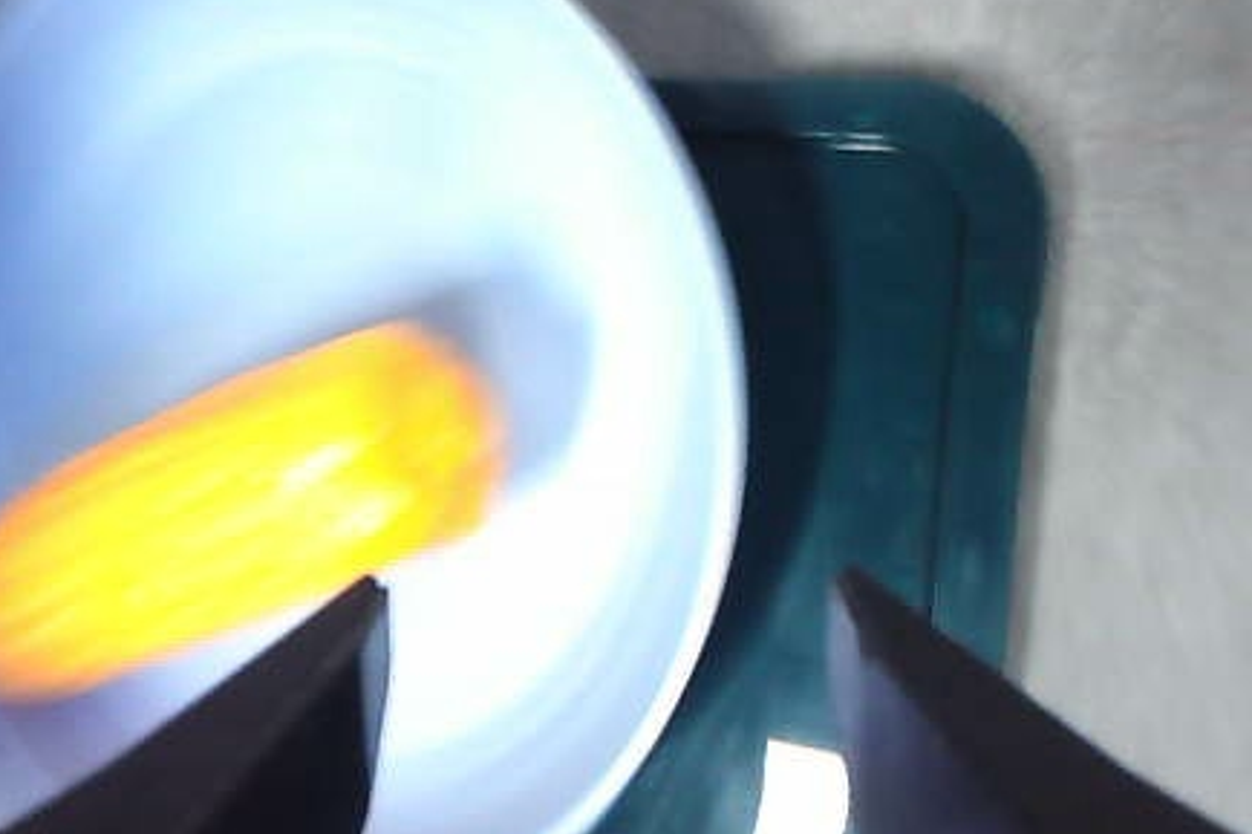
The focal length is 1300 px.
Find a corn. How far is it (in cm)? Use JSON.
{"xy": [226, 503], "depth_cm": 23.0}
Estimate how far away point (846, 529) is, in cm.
23.2
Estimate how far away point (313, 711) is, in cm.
9.7
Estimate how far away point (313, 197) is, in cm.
27.7
